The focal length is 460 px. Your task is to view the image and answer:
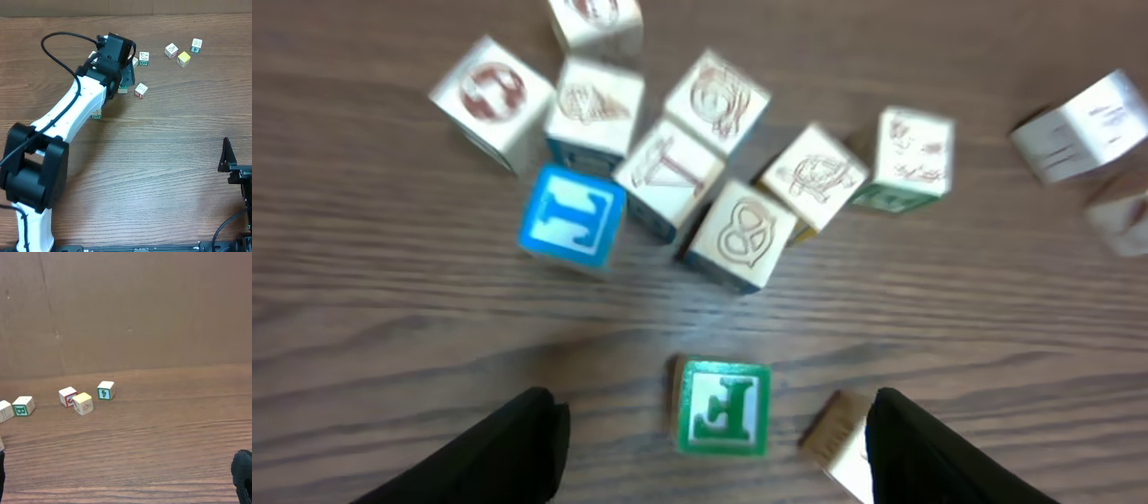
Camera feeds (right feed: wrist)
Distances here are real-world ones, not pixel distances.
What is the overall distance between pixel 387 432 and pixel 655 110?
6.33 inches

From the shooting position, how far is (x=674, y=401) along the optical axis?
0.17 meters

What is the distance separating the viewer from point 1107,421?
0.20 metres

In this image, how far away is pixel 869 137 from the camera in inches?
7.18

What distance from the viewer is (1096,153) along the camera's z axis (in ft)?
0.62

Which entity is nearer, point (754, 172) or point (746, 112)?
point (746, 112)

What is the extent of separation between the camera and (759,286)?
15.8 centimetres

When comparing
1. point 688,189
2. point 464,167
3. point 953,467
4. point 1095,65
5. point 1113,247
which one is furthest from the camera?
point 1095,65

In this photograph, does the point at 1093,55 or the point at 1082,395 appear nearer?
the point at 1082,395

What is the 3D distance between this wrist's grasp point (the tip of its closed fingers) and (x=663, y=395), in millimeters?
86

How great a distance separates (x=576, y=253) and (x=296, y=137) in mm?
126

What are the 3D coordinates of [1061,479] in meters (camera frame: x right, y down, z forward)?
(0.155, 0.097, 0.193)

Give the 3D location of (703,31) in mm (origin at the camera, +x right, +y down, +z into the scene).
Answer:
(1, -101, 206)

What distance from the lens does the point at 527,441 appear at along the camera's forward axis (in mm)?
78

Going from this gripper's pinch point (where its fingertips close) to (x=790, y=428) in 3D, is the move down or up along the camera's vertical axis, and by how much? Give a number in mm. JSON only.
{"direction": "down", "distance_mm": 37}

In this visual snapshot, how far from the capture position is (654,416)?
0.575 ft

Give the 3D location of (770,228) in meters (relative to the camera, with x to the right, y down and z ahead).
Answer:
(0.025, -0.008, 0.162)

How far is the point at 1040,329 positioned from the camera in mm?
204

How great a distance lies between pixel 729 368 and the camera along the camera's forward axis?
0.15 meters

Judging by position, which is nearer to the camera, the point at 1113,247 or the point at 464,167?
the point at 464,167

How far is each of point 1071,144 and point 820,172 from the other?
119mm

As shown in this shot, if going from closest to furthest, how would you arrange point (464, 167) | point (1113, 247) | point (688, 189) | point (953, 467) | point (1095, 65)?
point (953, 467) → point (688, 189) → point (464, 167) → point (1113, 247) → point (1095, 65)

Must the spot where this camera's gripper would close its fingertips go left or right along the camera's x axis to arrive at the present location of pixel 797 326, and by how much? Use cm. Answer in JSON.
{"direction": "right", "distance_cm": 4.1}

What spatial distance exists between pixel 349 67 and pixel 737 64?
0.16 metres

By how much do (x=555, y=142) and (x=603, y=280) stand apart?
0.06 meters

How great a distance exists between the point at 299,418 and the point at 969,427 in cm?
25.8

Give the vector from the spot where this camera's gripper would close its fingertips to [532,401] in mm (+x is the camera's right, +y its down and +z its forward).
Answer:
(-30, -6, -12)
